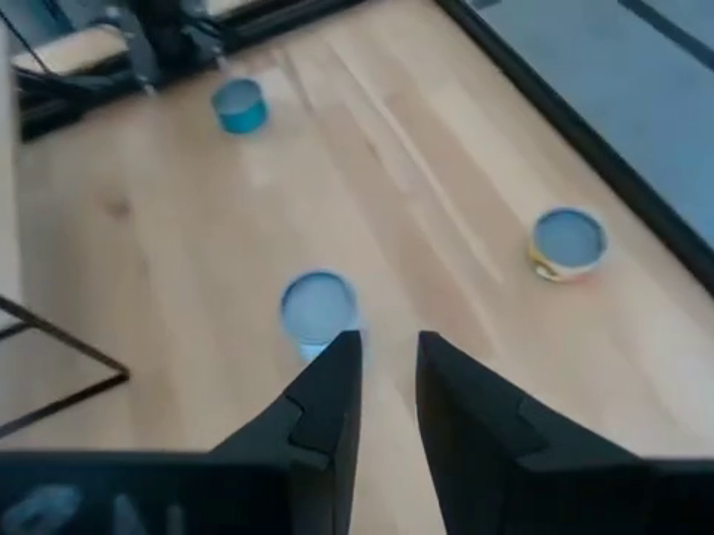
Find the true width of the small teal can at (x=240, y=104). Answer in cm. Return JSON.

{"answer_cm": 6.1}

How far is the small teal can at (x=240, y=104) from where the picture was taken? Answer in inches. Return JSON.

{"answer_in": 23.0}

